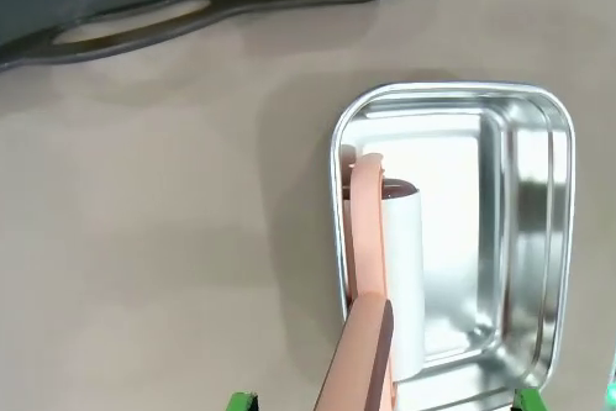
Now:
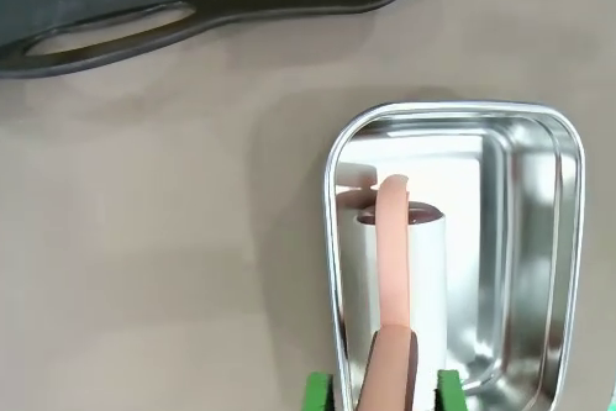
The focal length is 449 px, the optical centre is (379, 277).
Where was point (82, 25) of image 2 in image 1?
[102, 16]
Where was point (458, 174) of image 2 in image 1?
[457, 151]
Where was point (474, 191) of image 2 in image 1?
[473, 168]
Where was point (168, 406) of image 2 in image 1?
[184, 372]
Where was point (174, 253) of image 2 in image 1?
[191, 226]
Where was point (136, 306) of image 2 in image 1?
[155, 277]
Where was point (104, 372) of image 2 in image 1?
[123, 340]
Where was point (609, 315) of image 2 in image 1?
[607, 290]
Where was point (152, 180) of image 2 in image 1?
[170, 159]
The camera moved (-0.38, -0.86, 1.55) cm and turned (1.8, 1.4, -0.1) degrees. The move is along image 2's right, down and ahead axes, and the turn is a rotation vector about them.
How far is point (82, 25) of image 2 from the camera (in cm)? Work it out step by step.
Match in image 1: (102, 16)
Lens distortion: too large to triangulate
Depth by eye: about 15.7 cm
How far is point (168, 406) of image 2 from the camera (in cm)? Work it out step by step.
Match in image 1: (184, 372)
Lens distortion: too large to triangulate
Depth by eye: about 23.0 cm
